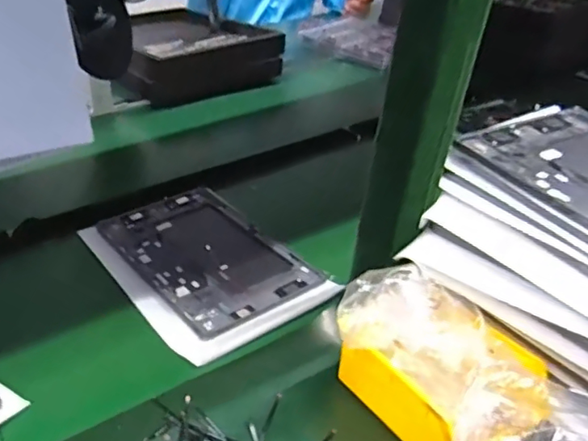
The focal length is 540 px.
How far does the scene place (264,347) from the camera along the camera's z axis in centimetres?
51.2

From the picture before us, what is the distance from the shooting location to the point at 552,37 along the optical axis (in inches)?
46.39

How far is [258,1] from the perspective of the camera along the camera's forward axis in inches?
65.25

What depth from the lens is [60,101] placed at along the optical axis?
618 mm

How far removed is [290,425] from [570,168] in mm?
321

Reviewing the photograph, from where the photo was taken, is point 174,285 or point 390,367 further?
point 174,285

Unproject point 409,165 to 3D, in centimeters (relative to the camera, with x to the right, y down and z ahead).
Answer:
(8.5, -3.9, 45.4)

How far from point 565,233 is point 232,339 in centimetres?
28.9

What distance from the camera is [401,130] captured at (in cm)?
45.2

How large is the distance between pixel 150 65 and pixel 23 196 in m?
0.341

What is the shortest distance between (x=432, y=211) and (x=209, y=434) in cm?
26.8

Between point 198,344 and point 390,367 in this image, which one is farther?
point 198,344

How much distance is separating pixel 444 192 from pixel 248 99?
681 millimetres

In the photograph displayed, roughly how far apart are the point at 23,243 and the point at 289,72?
0.729m

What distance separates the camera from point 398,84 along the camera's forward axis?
44.3 cm

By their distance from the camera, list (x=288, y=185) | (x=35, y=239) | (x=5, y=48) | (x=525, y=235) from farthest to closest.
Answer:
(x=288, y=185) → (x=35, y=239) → (x=5, y=48) → (x=525, y=235)

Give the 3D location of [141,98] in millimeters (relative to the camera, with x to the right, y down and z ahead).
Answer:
(-295, -229, 1034)

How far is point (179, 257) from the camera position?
0.630 m

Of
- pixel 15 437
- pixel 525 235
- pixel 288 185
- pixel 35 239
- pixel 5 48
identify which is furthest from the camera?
pixel 288 185

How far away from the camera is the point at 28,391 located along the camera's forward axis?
441mm

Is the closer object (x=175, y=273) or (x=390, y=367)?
(x=390, y=367)

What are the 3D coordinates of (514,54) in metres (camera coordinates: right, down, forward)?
(0.417, -0.315, 1.217)

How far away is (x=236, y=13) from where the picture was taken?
1.645 metres
